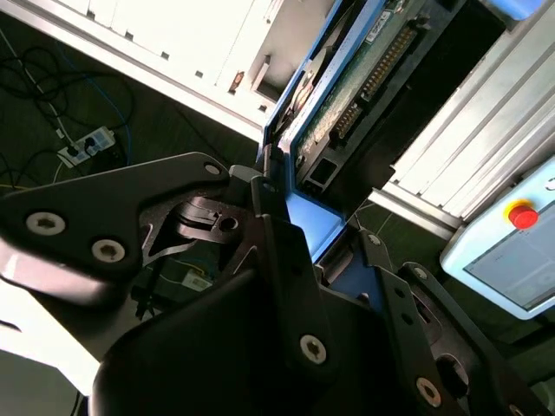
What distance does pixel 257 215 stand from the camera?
10.1 centimetres

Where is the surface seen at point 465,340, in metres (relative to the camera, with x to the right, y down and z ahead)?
(0.055, 0.039, 0.098)

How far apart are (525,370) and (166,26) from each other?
8.627 ft

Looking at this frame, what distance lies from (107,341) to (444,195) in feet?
1.572

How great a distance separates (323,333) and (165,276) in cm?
168.5

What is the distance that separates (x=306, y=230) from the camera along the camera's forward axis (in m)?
0.137

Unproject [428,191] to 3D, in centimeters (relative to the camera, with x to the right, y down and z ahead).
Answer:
(20.5, -1.9, 46.1)

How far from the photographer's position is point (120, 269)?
66 mm

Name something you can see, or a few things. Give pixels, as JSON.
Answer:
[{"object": "disk", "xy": [303, 92]}]

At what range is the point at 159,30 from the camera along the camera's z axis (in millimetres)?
356

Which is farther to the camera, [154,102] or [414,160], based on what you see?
[154,102]

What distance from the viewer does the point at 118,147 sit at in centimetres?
130.7

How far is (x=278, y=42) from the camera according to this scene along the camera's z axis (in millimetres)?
357

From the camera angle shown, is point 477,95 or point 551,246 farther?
point 551,246

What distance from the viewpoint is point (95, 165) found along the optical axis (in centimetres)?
134.1

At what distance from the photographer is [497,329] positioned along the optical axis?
1884mm

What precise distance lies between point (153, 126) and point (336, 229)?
1.266 m

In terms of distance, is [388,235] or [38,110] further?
[388,235]
